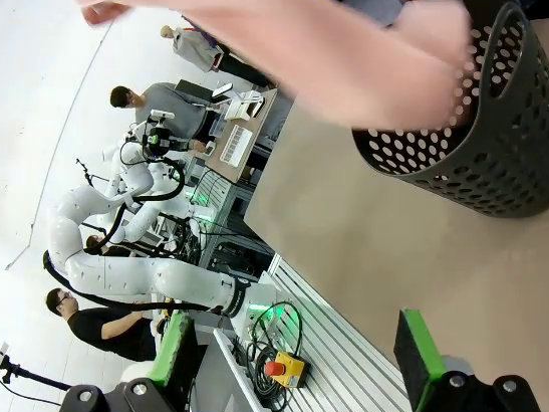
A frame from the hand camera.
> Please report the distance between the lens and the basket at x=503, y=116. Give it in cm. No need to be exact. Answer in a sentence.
The basket at x=503, y=116 appears at a camera distance of 25 cm.
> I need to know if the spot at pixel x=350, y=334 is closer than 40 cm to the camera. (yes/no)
no
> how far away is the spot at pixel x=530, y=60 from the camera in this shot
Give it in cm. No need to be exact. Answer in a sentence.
The camera is separated from the spot at pixel x=530, y=60 by 22 cm.
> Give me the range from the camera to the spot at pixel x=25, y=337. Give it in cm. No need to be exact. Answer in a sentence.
The camera's distance to the spot at pixel x=25, y=337 comes out to 233 cm.
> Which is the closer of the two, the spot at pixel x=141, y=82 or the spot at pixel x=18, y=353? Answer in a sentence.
Out of the spot at pixel x=141, y=82 and the spot at pixel x=18, y=353, closest to the camera is the spot at pixel x=18, y=353.
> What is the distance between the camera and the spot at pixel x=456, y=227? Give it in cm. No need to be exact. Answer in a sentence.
In camera coordinates, the spot at pixel x=456, y=227 has a depth of 48 cm.
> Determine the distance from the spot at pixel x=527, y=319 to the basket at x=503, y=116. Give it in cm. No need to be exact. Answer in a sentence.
The vector from the spot at pixel x=527, y=319 to the basket at x=503, y=116 has a length of 24 cm.
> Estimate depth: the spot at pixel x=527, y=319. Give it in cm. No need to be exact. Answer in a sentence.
Relative to the camera, the spot at pixel x=527, y=319 sits at a depth of 33 cm.
